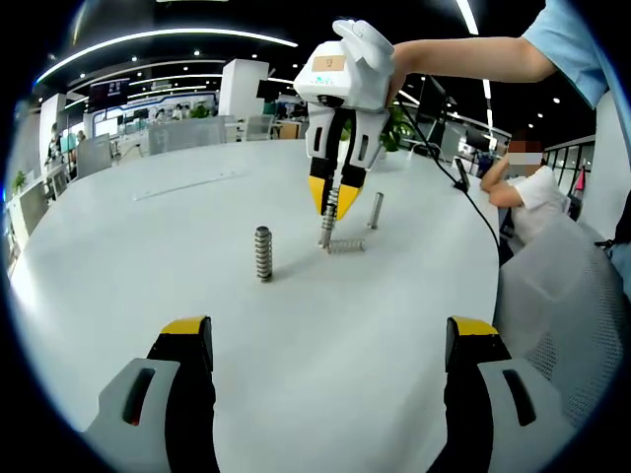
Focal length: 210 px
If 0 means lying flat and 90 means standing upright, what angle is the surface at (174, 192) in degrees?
0 deg.
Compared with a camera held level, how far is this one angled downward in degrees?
32 deg.
